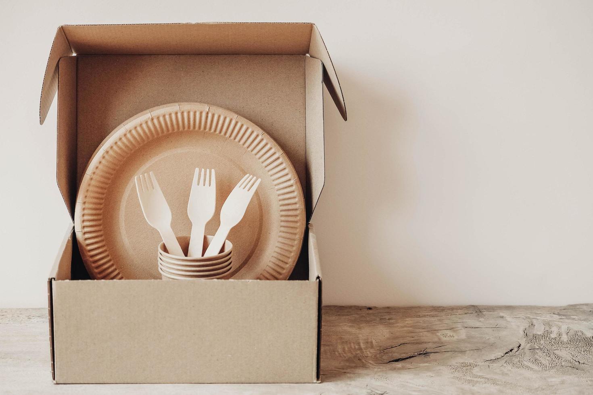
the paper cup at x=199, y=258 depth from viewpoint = 567 millimetres
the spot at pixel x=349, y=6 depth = 680 millimetres
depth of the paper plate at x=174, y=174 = 657 millimetres
